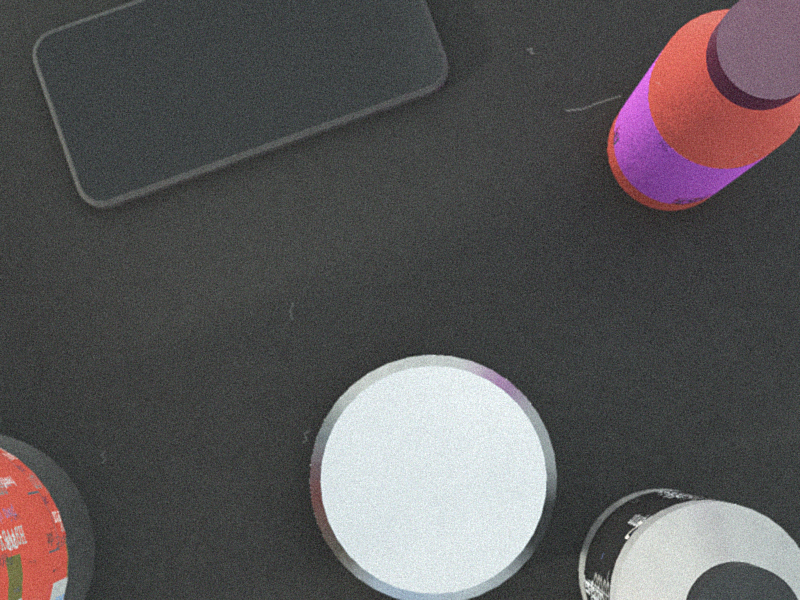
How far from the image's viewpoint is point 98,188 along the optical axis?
0.502 meters

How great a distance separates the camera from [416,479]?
18.35 inches

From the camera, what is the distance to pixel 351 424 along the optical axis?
46.8cm

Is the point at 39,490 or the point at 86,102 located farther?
the point at 86,102

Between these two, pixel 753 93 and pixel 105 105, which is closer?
pixel 753 93

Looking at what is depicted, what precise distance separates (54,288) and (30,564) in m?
0.128

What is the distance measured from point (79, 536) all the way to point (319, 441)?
0.300 feet

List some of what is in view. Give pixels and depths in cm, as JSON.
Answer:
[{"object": "phone", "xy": [223, 82], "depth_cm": 50.6}]

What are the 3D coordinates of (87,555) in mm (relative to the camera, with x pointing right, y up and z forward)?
(-111, -91, 487)

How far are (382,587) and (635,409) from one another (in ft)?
0.379

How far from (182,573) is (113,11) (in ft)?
0.685

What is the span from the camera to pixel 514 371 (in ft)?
1.655

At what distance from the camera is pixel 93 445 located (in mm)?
502

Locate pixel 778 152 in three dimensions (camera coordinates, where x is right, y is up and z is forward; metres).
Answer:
(0.142, 0.055, 0.512)

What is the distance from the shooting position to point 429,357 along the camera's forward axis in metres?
0.473

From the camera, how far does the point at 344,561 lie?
1.530ft

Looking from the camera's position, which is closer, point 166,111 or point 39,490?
point 39,490

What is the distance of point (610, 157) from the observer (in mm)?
507
